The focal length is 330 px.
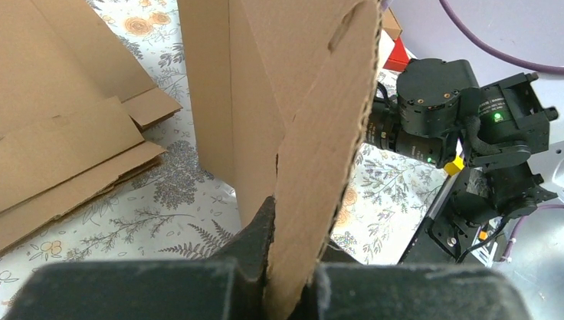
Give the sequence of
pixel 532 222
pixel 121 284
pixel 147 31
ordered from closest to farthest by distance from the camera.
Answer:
pixel 121 284 < pixel 147 31 < pixel 532 222

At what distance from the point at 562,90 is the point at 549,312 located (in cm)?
41.5

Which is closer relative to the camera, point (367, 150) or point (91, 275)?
point (91, 275)

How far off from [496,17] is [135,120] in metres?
0.697

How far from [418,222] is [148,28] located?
516 millimetres

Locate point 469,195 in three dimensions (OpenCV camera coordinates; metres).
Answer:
(0.303, 0.057, 0.520)

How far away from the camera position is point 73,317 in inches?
1.18

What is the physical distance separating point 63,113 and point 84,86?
0.148 feet

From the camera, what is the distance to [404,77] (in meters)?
0.301

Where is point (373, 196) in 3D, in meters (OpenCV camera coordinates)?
(0.142, 0.057, 0.505)

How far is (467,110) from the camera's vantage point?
0.304 meters

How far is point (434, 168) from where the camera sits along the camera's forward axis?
58.9 cm

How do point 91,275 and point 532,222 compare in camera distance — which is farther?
point 532,222

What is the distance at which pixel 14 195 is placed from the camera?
30.6 centimetres

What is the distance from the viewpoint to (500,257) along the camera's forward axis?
537 mm

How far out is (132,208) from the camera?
0.371 m

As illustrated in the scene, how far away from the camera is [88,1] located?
0.494 metres

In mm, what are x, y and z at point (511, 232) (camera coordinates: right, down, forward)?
(410, 129, 570)

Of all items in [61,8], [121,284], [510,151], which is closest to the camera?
[121,284]

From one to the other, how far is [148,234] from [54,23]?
0.306 metres

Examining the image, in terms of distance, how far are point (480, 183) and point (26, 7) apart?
690mm

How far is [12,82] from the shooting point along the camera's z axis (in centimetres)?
37.7

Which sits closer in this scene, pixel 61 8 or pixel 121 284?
pixel 121 284
